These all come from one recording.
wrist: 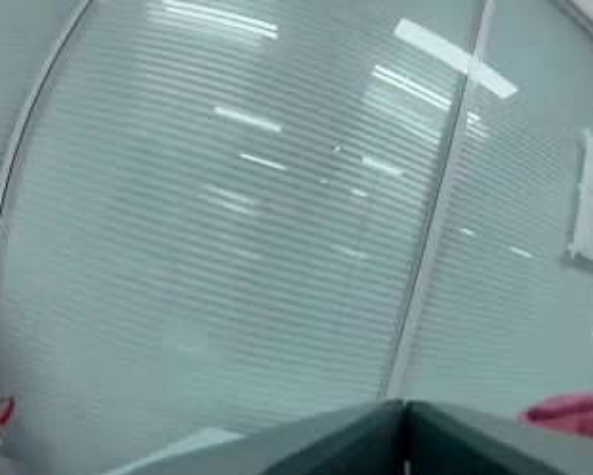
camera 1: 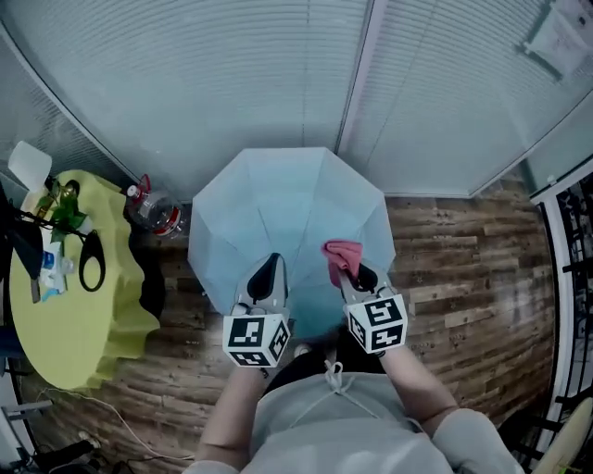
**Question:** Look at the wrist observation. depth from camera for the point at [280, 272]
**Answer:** 70.9 centimeters

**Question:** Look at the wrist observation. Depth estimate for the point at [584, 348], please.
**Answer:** 72.4 centimeters

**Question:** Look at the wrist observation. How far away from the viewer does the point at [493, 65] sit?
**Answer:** 72.2 centimeters

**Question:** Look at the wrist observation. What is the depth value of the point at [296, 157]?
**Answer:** 71.0 centimeters

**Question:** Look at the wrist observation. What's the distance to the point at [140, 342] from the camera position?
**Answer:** 71.1 centimeters

